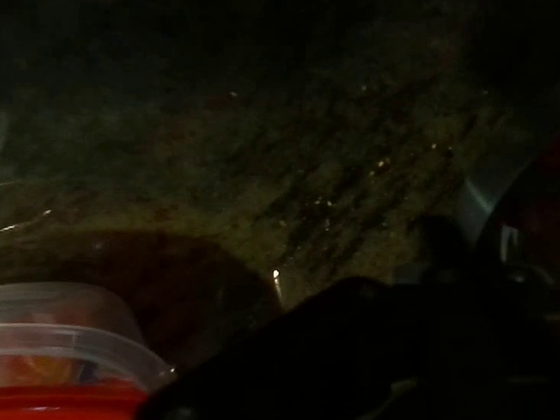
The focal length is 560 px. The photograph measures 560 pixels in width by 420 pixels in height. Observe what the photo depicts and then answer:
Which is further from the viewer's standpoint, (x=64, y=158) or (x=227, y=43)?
(x=64, y=158)

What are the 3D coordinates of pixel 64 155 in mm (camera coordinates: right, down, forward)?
(-114, -29, 314)

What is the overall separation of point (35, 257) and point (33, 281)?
0.017m

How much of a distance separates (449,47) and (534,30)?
0.171 feet

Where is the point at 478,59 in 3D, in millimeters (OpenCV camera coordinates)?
(115, -87, 312)

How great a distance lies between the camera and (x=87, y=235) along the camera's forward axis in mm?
337

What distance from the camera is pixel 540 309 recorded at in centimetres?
11.0

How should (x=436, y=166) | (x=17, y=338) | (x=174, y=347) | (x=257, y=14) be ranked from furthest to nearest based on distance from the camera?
1. (x=174, y=347)
2. (x=436, y=166)
3. (x=257, y=14)
4. (x=17, y=338)

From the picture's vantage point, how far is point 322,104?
315mm

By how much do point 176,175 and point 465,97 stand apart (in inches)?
6.90

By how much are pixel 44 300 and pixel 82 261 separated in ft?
0.124

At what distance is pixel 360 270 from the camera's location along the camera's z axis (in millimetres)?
372

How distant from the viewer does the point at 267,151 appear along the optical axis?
0.325m

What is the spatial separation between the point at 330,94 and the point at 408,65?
0.048m

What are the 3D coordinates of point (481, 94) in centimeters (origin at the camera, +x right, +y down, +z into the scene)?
(12.1, -7.0, 32.2)

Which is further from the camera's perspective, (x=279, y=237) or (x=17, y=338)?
(x=279, y=237)

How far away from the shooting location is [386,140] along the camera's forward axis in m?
0.329

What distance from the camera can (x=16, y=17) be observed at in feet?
0.917

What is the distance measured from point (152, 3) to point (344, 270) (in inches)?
7.75

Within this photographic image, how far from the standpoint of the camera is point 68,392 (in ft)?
0.868

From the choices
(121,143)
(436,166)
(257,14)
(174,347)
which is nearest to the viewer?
(257,14)

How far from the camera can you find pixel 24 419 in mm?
261
